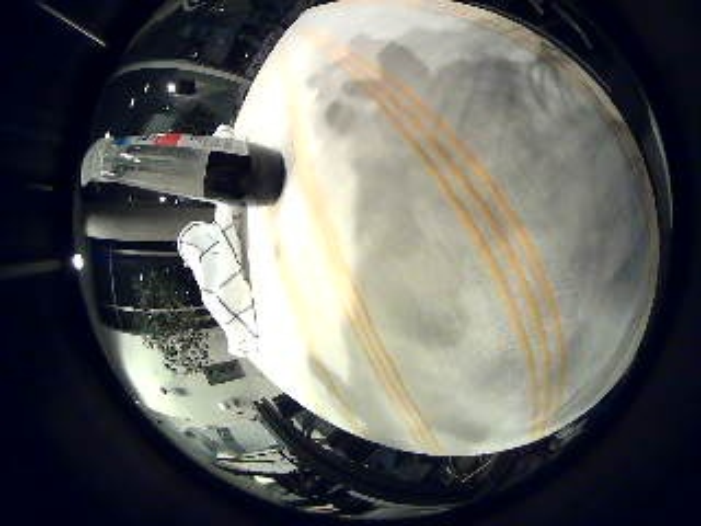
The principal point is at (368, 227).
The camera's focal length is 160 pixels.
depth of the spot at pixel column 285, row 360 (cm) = 13.2
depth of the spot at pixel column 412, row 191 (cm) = 6.5
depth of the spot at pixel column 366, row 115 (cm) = 8.0
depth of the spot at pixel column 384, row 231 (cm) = 7.1
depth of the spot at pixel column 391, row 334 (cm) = 6.6
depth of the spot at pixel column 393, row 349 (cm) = 6.5
